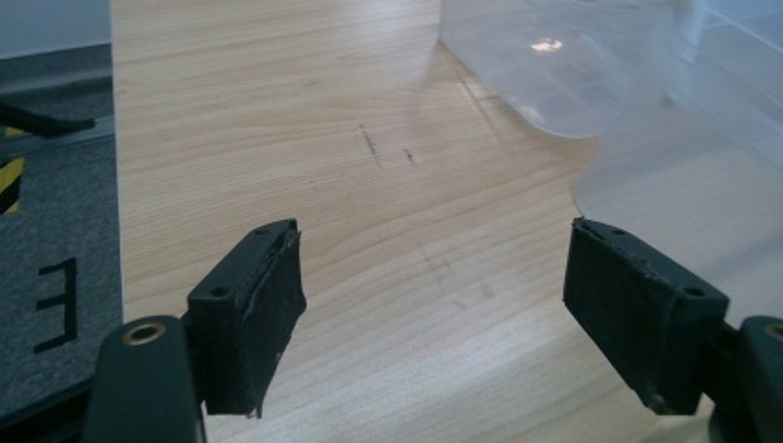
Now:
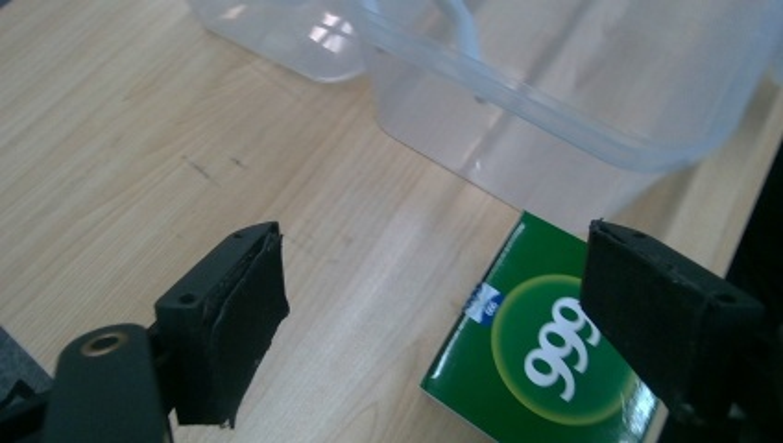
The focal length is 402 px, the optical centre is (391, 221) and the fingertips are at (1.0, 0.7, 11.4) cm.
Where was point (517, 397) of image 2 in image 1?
out of view
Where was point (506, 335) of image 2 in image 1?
out of view
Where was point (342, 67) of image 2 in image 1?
[570, 125]
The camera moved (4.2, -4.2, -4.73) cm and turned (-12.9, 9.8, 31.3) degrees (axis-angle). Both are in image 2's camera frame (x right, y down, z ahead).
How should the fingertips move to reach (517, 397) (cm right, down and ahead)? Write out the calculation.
Match in image 1: out of view, so can't triangulate
Depth by eye ≈ 14.5 cm
Right of the camera = (x - centre x) * depth / focal length = (517 - 391) * 14.5 / 402 = 4.5 cm
Down from the camera = (y - centre y) * depth / focal length = (397 - 221) * 14.5 / 402 = 6.3 cm
From the fingertips = (right, down, depth) - fingertips = (4.5, 6.3, 14.5) - (1.0, 0.7, 11.4) = (3.5, 5.6, 3.1) cm
Would the fingertips close on that exact spot? no
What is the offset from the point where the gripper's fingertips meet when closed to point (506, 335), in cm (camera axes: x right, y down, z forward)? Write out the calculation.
Match in image 1: out of view, so can't triangulate
Depth by eye ≈ 15.4 cm
Right of the camera = (x - centre x) * depth / focal length = (506 - 391) * 15.4 / 402 = 4.4 cm
Down from the camera = (y - centre y) * depth / focal length = (335 - 221) * 15.4 / 402 = 4.4 cm
From the fingertips = (right, down, depth) - fingertips = (4.4, 4.4, 15.4) - (1.0, 0.7, 11.4) = (3.4, 3.7, 4.0) cm
Would the fingertips close on that exact spot? no
